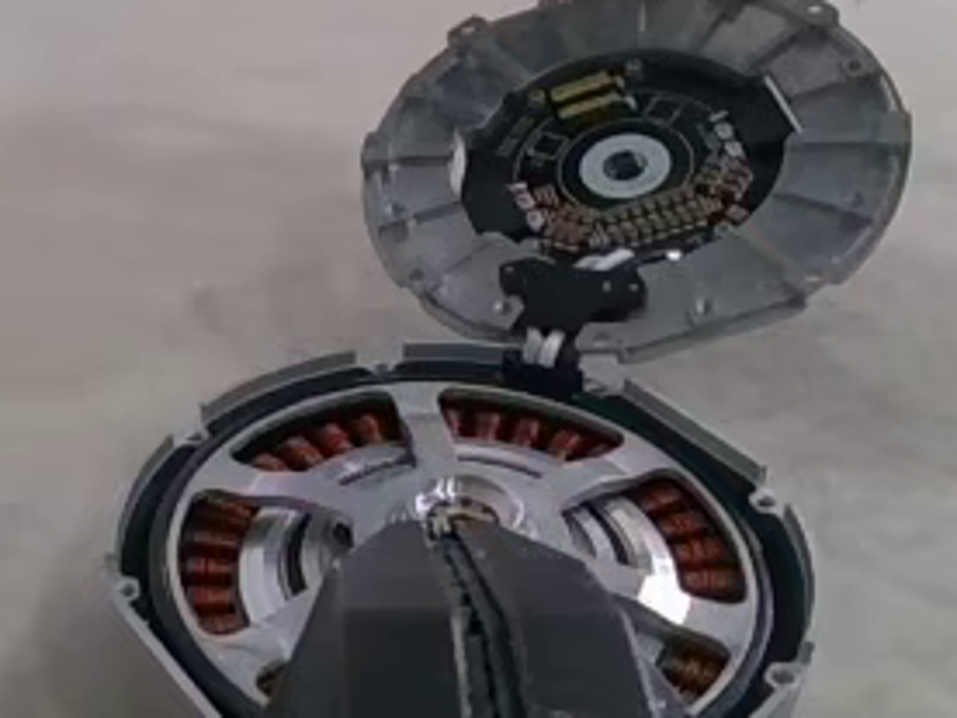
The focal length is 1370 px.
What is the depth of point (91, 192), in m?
0.331
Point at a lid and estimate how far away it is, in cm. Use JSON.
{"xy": [632, 168], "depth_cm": 24.0}
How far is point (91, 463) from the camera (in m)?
0.243
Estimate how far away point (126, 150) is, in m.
0.349
